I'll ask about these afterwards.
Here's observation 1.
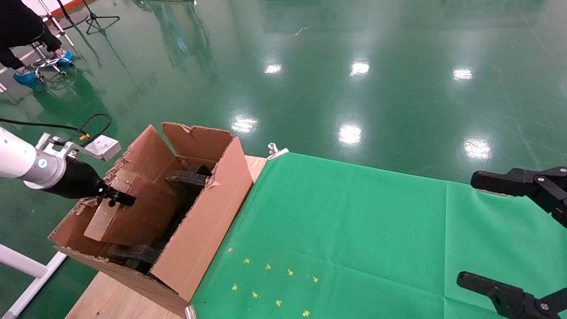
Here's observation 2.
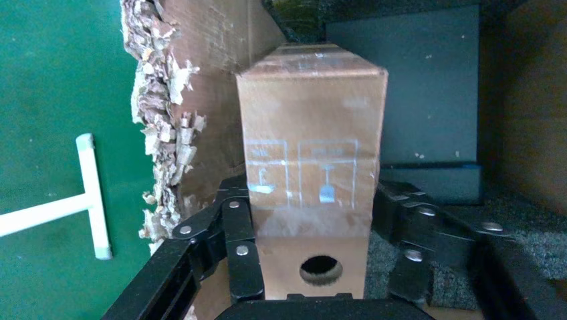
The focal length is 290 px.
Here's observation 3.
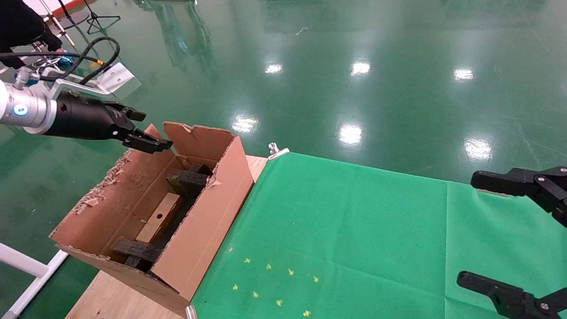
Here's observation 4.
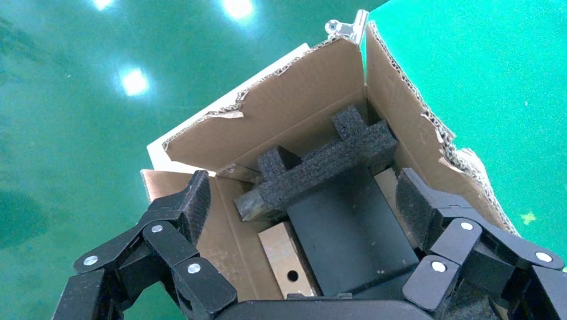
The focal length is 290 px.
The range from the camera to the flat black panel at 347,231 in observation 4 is 474 mm.
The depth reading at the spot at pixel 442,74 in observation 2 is 311 mm.
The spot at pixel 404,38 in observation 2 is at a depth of 312 mm.
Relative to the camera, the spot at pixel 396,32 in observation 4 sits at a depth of 471 mm.
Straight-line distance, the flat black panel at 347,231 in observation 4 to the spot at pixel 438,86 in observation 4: 267 mm.
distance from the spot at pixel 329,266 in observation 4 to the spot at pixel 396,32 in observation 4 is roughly 398 mm
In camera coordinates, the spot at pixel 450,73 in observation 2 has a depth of 309 mm.
